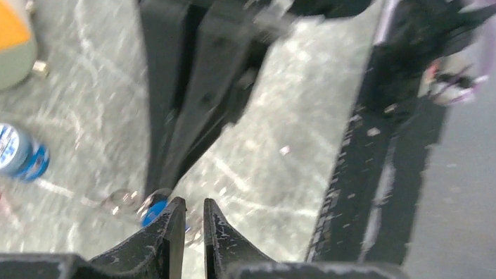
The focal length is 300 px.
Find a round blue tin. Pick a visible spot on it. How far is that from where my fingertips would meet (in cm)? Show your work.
Where the fingertips would meet: at (194, 202), depth ≈ 14.9 cm
Round blue tin: at (11, 154), depth ≈ 37.8 cm
Forward = object depth - fingertip depth = 37.8 - 14.9 = 22.9 cm
Right of the fingertips ≈ -23.9 cm
Down from the fingertips ≈ -3.3 cm
Total distance = sqrt(forward^2 + right^2 + down^2) = sqrt(22.9^2 + (-23.9)^2 + (-3.3)^2) = 33.3 cm
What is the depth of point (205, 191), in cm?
42.5
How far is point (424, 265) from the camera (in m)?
0.385
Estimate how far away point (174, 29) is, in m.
0.138
